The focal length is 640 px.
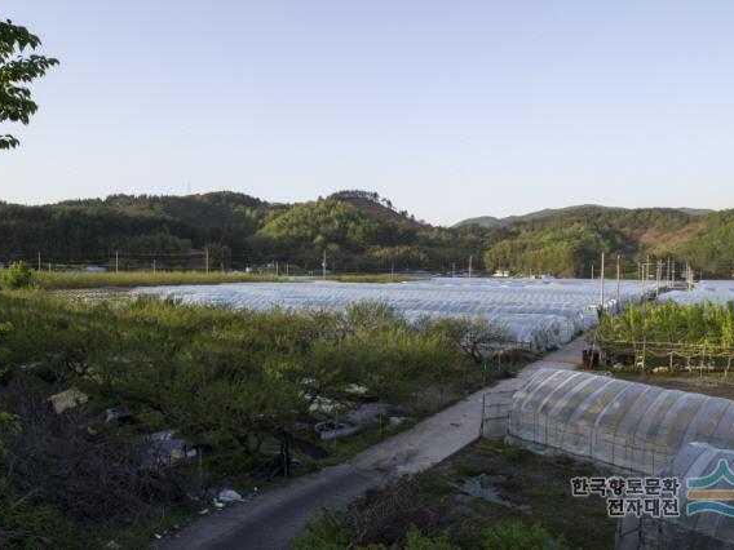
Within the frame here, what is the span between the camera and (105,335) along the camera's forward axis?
2084cm

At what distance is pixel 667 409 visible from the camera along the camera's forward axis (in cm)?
1503

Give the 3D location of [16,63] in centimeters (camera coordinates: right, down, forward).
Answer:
(-419, -253, 771)

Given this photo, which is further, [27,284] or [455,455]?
[27,284]

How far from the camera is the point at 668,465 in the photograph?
11141mm

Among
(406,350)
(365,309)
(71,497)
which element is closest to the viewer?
(71,497)

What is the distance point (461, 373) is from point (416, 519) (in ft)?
58.1

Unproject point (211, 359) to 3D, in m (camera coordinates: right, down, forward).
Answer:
(-4.13, 2.25, 17.02)

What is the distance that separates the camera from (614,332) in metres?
31.8

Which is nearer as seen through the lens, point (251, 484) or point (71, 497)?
point (71, 497)

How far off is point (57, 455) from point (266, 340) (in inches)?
390

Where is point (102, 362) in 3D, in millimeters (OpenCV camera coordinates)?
(-6774, 2238, 16503)

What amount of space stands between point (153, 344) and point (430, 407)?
917 centimetres

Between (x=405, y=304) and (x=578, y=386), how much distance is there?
28.7 meters

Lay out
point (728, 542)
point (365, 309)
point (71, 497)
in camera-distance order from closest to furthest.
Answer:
1. point (728, 542)
2. point (71, 497)
3. point (365, 309)

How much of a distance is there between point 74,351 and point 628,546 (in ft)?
54.5

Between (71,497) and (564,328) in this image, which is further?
(564,328)

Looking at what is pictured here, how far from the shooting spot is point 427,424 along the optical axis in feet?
65.8

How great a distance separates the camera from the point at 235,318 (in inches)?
1074

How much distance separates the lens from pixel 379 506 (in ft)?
31.2

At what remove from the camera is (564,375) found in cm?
1844

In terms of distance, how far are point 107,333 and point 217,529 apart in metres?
11.2

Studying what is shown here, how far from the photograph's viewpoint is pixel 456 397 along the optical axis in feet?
76.2
